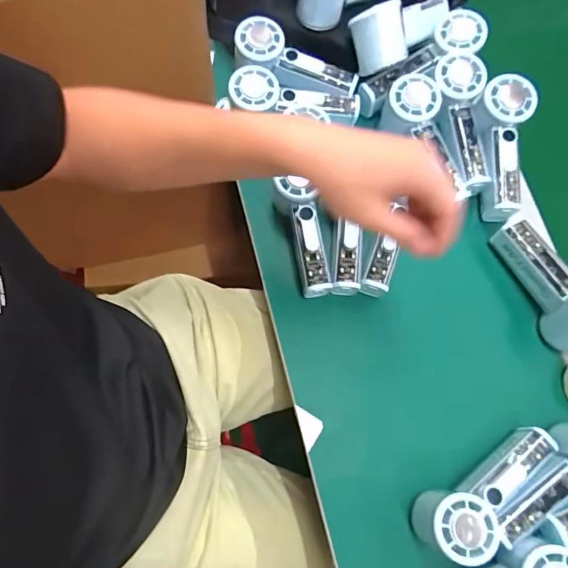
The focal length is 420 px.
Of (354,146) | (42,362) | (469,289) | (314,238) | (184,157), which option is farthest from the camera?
(469,289)

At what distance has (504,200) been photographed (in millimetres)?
495

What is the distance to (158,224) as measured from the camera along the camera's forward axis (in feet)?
2.890

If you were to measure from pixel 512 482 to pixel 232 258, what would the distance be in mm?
643

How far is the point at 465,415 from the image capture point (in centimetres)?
48.3

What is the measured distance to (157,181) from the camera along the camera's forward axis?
379 mm

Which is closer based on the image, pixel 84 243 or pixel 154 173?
pixel 154 173

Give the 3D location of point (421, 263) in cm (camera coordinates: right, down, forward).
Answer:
(16.8, -2.2, 53.8)

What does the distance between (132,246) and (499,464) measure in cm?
76.9

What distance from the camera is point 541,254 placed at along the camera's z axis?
47.1 centimetres

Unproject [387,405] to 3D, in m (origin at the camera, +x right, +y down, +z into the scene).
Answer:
(0.126, 0.153, 0.513)

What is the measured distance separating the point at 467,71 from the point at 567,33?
0.518m

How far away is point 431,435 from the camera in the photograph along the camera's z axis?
481 millimetres

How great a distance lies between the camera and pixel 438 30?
53.5cm

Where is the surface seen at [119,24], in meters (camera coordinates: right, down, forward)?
(-0.233, -0.361, 0.607)

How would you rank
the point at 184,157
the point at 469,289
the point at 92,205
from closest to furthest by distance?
the point at 184,157
the point at 469,289
the point at 92,205

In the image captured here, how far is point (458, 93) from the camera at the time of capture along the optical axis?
50.9 centimetres

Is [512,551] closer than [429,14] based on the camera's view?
Yes

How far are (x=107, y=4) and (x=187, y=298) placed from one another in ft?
1.363

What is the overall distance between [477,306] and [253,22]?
0.431 metres

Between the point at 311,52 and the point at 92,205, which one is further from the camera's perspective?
the point at 92,205

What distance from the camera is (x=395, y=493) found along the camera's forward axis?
444 mm
